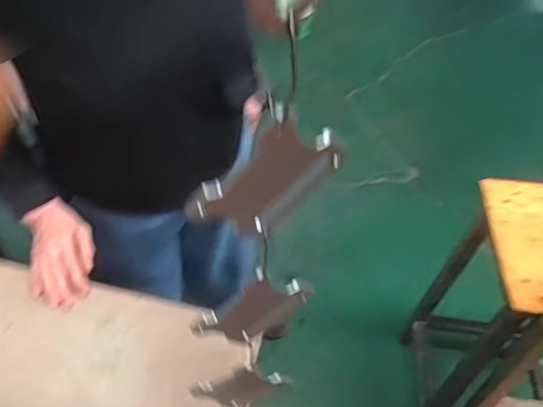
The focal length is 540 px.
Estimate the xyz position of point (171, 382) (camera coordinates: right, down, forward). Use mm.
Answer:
(-115, 205, 606)

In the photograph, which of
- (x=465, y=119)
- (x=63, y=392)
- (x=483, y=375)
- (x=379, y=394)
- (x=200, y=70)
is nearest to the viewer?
(x=63, y=392)

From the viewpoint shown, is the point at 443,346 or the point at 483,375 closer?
the point at 483,375

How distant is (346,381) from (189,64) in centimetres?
104.4

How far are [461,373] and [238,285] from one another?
1.701 ft

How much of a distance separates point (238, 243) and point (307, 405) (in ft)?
1.669

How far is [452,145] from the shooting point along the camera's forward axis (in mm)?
1880

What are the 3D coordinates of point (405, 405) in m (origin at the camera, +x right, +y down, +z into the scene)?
(0.331, 0.506, 1.402)

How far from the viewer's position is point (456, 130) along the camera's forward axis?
1849mm

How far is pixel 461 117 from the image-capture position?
5.975 ft

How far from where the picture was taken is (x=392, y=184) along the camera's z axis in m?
2.039

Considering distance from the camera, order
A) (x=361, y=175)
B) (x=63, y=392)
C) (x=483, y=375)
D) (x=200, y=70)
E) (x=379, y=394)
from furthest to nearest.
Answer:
(x=361, y=175) > (x=379, y=394) > (x=483, y=375) > (x=200, y=70) > (x=63, y=392)

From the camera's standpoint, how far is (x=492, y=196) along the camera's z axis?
1107 millimetres

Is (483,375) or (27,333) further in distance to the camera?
(483,375)

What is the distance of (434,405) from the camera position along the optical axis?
1307 millimetres

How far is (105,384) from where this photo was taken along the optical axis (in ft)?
1.993

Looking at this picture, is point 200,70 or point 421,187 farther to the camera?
point 421,187

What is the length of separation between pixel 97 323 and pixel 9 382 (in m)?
0.123

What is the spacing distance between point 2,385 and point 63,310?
0.113 meters

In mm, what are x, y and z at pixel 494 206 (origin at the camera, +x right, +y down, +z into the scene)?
(413, 6, 1095)

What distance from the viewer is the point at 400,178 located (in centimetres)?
200.5

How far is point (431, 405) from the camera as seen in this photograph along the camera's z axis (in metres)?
1.317

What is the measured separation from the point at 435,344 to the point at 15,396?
3.816 ft
